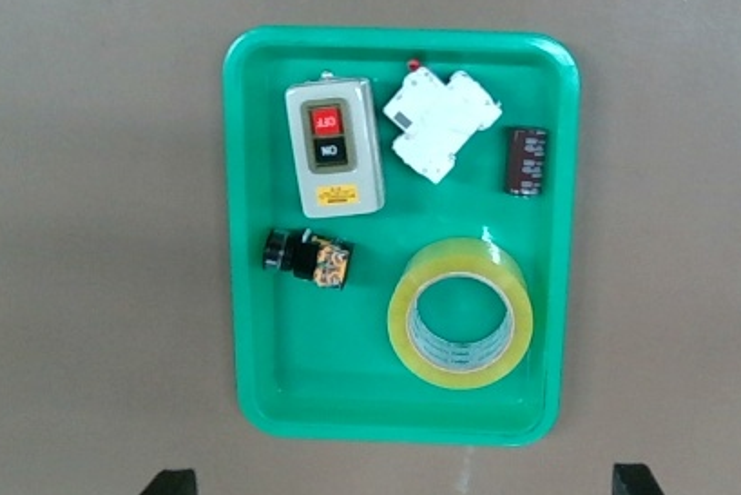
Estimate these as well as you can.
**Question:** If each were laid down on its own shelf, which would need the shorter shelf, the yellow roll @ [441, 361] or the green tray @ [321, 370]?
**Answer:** the yellow roll

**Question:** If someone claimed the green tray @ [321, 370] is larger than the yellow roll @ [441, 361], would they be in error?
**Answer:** no

